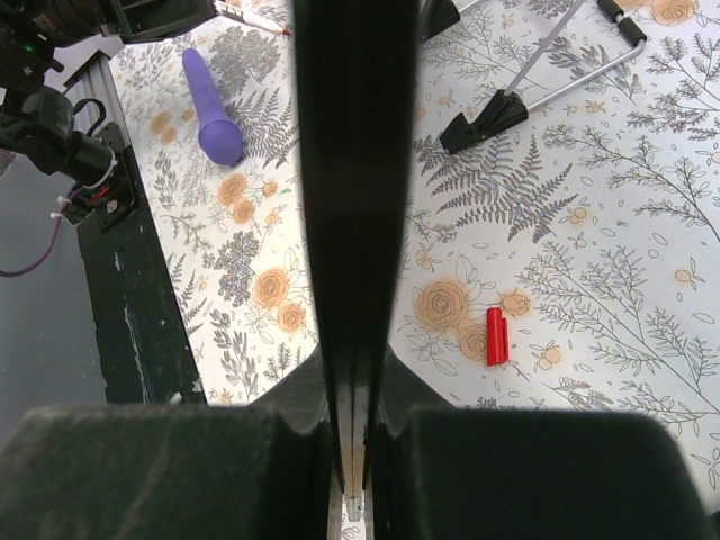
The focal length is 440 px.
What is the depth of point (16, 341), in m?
0.598
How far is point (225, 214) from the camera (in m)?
0.495
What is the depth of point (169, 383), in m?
0.449
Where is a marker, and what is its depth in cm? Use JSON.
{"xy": [498, 342], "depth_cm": 31.4}
